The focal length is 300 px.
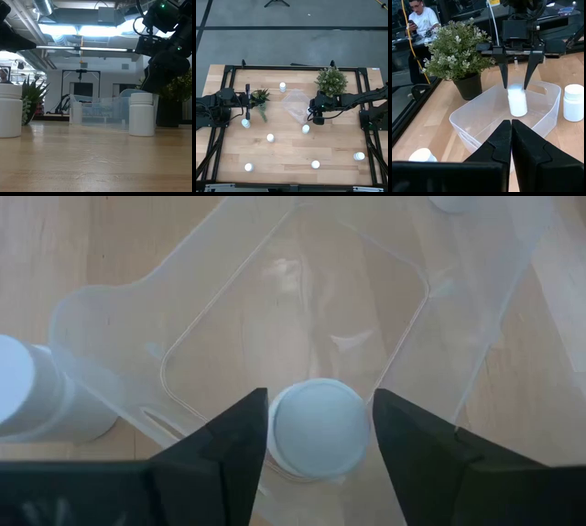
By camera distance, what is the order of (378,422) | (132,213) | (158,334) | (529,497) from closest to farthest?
(529,497), (378,422), (158,334), (132,213)

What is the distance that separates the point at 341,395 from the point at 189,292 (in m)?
0.13

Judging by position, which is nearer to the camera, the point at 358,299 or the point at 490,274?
the point at 358,299

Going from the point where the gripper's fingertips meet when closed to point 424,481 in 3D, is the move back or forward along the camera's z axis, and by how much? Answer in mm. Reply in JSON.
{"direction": "back", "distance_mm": 35}

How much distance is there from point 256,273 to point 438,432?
0.16m

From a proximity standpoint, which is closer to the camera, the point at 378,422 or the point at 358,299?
the point at 378,422

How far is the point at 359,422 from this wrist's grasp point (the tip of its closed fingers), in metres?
0.01

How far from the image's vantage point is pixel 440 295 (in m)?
0.22

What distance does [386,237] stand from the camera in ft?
0.75

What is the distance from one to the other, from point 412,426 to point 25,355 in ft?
0.43

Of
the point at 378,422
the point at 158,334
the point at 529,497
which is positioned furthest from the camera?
the point at 158,334

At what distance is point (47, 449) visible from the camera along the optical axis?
156 mm

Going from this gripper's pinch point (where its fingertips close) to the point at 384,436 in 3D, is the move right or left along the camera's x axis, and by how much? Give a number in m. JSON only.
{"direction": "right", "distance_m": 0.019}

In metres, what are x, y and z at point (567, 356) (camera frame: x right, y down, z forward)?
(0.204, -0.003, 0.218)

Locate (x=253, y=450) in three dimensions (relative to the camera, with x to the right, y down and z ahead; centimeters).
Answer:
(-1.2, 2.7, 9.0)

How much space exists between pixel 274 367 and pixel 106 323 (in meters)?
0.11

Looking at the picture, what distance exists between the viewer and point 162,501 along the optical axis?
0.04 metres

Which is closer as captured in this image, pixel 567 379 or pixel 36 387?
pixel 36 387

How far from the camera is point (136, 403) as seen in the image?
16.9cm

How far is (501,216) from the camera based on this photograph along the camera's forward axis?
0.25 meters

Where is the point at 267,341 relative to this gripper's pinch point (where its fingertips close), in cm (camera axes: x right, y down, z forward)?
(-2.7, -3.0, 8.1)

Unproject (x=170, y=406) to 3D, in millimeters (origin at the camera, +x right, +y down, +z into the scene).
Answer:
(-71, 26, 171)

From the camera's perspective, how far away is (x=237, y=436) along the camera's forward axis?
0.07 m

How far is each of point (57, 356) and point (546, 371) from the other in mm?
294

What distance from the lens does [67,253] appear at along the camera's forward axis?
189mm

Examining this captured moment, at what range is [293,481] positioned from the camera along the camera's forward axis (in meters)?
0.17

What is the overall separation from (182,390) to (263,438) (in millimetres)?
90
